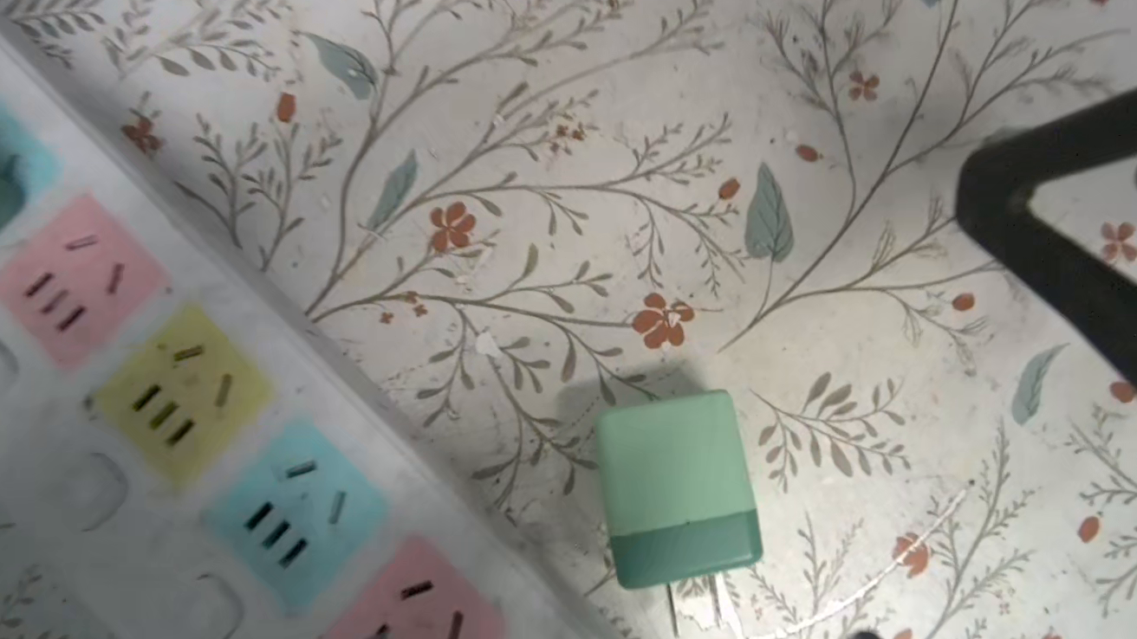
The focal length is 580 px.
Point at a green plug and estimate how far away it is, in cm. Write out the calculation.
Pixel: (672, 480)
Opposite edges: (603, 503), (748, 476)
Span in pixels = √((748 - 603)² + (503 - 476)²) = 147 px
Physical span ≈ 4.0 cm
Depth = focal length · physical span / span in pixels = 580 · 4.0 / 147 = 15.8 cm
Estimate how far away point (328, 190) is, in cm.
19.3
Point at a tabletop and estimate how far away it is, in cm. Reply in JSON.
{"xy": [596, 85], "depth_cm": 20.5}
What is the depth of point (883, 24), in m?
0.215
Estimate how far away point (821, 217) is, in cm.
20.2
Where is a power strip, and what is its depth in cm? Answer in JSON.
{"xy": [185, 509], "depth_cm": 14.7}
